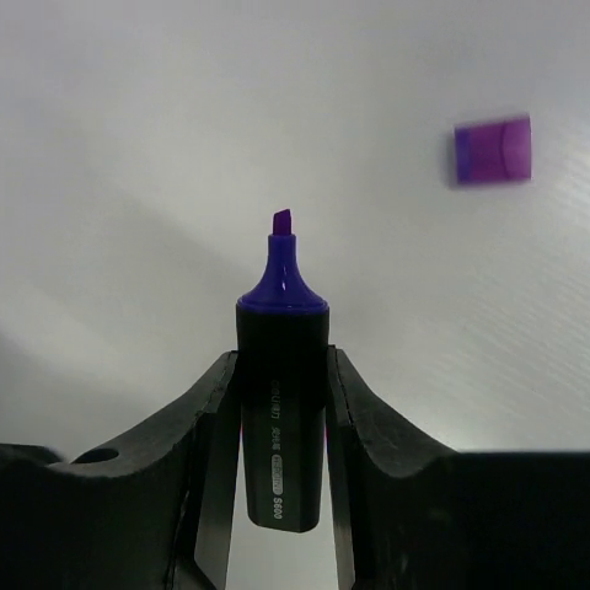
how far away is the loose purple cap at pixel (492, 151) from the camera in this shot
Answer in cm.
Roughly 19.8cm from the viewpoint.
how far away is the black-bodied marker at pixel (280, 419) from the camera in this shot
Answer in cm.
Roughly 13.6cm from the viewpoint.
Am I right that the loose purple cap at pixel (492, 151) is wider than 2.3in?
No
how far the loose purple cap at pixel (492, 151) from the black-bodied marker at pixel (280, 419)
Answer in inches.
Estimated: 5.5in.
